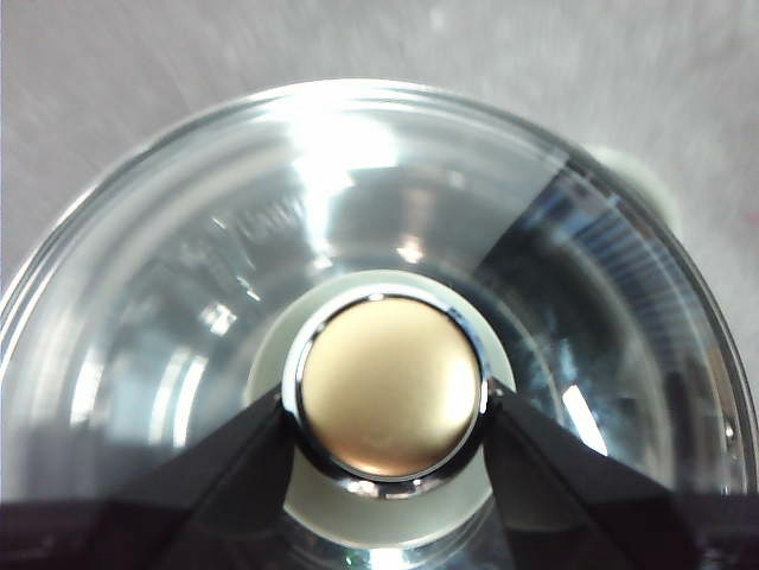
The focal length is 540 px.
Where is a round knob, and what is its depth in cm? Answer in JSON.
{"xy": [391, 368], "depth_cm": 10.9}
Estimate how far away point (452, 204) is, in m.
0.197
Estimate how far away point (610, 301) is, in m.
0.186
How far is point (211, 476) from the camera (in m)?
0.085
